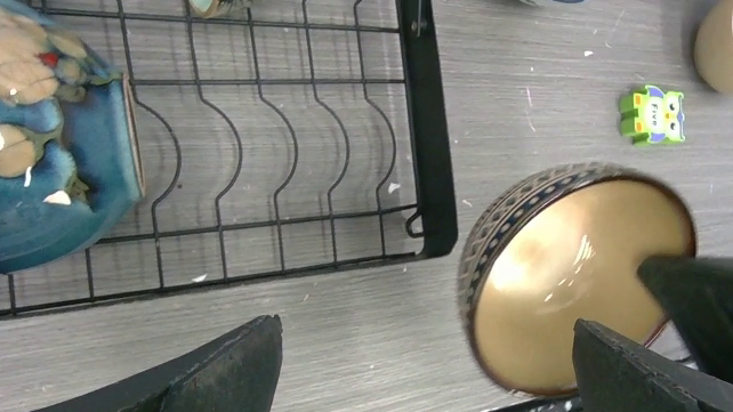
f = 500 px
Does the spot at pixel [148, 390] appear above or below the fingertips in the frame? below
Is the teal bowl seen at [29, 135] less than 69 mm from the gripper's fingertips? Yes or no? no
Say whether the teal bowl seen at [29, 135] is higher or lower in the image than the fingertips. higher
